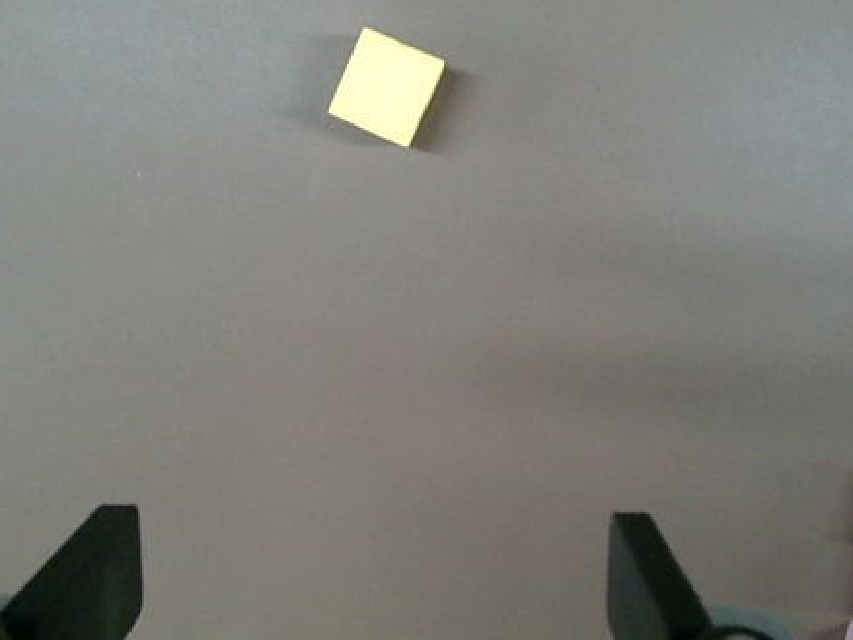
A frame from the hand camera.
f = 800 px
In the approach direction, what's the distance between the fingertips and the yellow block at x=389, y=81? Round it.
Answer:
The forward offset of the yellow block at x=389, y=81 from the gripper's fingertips along the gripper's pointing direction is 38 cm.
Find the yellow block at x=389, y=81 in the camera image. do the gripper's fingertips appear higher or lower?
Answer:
The gripper's fingertips are lower in the camera image.
